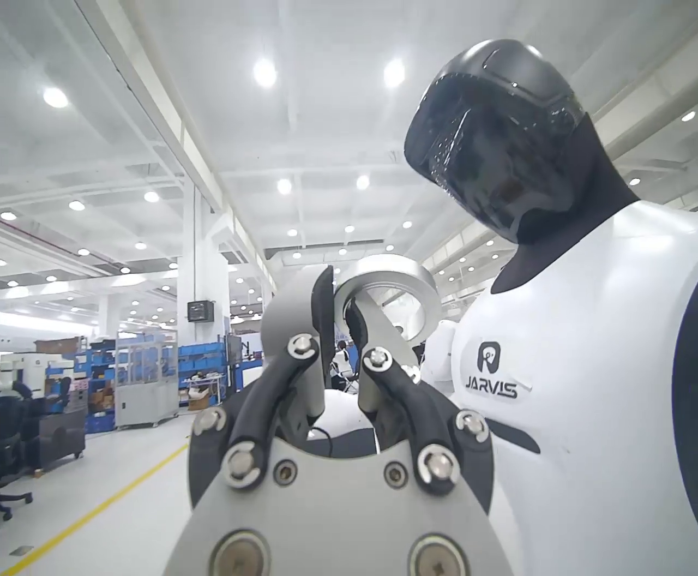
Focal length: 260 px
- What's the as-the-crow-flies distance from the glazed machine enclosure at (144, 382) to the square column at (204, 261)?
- 9.9 feet
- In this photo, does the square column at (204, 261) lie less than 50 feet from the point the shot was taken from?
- Yes
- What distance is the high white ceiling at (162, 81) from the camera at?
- 12.4 feet
